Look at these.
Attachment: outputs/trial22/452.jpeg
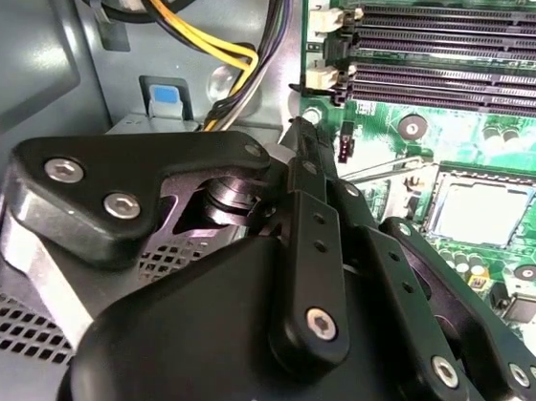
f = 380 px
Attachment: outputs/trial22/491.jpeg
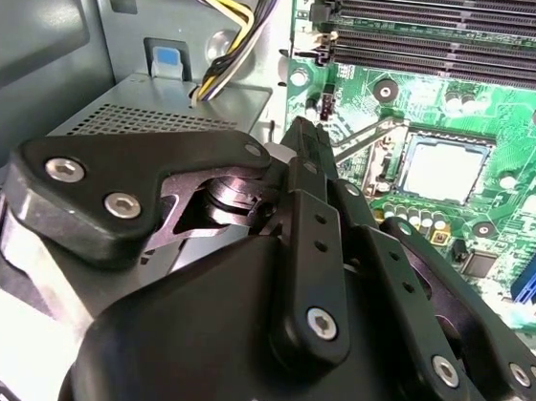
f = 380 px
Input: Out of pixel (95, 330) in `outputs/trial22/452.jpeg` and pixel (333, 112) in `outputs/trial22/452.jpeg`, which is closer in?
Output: pixel (95, 330) in `outputs/trial22/452.jpeg`
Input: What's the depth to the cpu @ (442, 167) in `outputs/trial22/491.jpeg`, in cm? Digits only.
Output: 19.8
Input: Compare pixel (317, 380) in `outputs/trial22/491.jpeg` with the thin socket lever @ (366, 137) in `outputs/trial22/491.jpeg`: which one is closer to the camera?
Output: pixel (317, 380) in `outputs/trial22/491.jpeg`
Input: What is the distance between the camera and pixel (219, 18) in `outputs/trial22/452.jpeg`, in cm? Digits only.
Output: 16.5
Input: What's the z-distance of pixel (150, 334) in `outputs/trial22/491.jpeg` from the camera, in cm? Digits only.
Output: 5.9
